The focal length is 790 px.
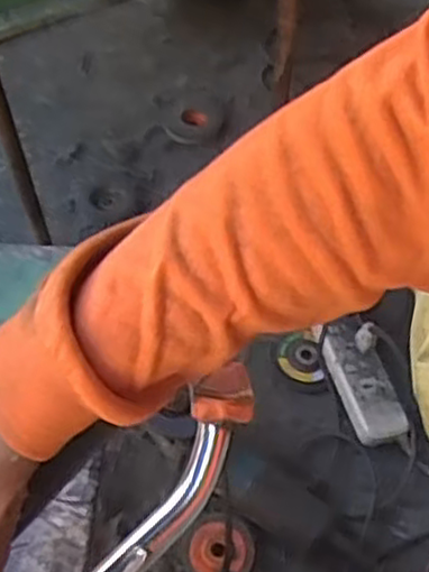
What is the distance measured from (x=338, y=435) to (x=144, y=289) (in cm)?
70.6

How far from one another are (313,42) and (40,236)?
617mm

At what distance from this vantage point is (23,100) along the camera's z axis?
125.2 centimetres

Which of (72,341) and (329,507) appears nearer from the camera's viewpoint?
(72,341)

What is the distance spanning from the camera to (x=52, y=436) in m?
0.336

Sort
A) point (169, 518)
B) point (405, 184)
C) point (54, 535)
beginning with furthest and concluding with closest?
point (54, 535)
point (169, 518)
point (405, 184)

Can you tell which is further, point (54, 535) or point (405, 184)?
point (54, 535)

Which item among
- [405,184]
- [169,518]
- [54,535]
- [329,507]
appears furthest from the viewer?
[329,507]

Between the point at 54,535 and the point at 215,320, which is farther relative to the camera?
the point at 54,535

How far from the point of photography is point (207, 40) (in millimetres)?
1373

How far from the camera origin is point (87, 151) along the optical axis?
121.1cm

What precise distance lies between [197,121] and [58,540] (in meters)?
0.830

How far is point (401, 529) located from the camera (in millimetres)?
939

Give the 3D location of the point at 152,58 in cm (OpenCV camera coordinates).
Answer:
(-11.0, -40.3, 136.6)

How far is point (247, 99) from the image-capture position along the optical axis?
129.5 cm

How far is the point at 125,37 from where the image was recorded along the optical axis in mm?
1366

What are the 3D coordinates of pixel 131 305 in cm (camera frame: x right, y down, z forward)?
(-3.5, 0.8, 33.3)

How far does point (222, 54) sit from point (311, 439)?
68.8 centimetres

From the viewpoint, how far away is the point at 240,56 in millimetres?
1311

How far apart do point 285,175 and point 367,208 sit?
36 millimetres

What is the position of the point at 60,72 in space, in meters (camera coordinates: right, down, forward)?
(-0.261, -0.361, 1.303)

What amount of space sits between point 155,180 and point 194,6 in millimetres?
393

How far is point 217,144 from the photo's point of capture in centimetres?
123.2
